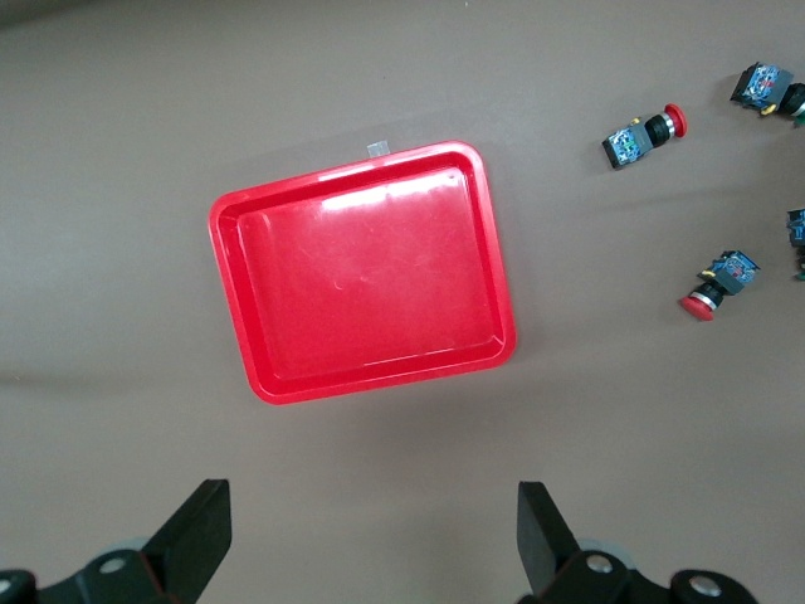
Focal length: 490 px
pre-approach end effector alignment for the red tray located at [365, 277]: Left by 1.6 inches; up by 2.4 inches.
the red tray depth along approach from the gripper tips: 17.3 inches.
